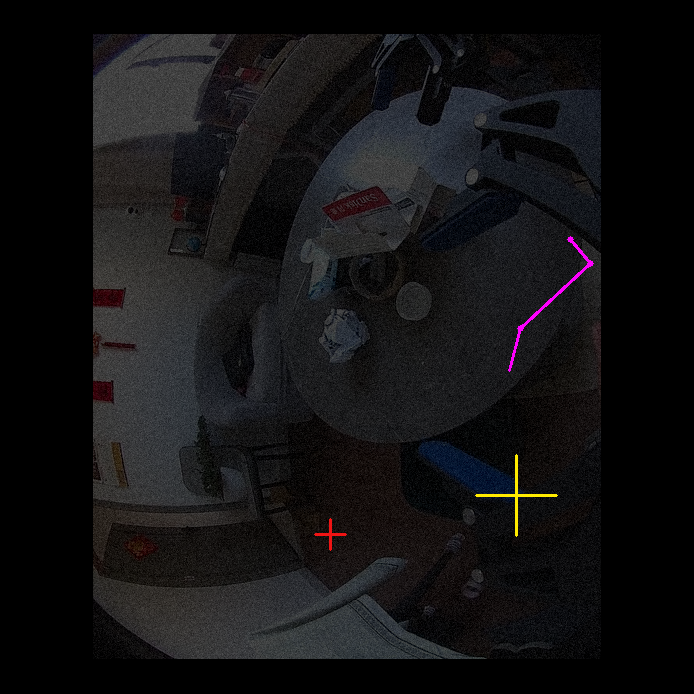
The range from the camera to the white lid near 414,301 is 19 cm.
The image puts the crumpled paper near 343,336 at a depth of 22 cm.
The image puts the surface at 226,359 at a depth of 131 cm.
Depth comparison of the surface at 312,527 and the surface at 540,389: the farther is the surface at 312,527.
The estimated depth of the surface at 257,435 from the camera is 150 cm.
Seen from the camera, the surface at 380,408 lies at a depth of 22 cm.
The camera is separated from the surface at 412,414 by 19 cm.
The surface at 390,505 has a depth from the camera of 83 cm.
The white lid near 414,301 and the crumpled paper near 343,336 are 7 cm apart.
